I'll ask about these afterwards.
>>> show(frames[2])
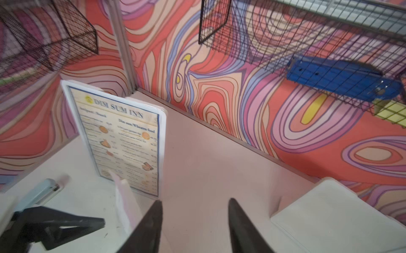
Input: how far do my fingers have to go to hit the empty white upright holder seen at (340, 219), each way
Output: 327 millimetres right, 233 millimetres down and 141 millimetres forward
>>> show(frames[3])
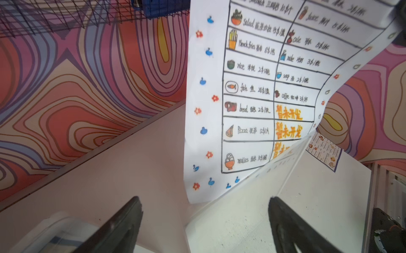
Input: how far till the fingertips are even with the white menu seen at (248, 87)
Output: approximately 72 millimetres
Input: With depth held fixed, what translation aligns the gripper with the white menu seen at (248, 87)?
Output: 42 millimetres right and 57 millimetres up
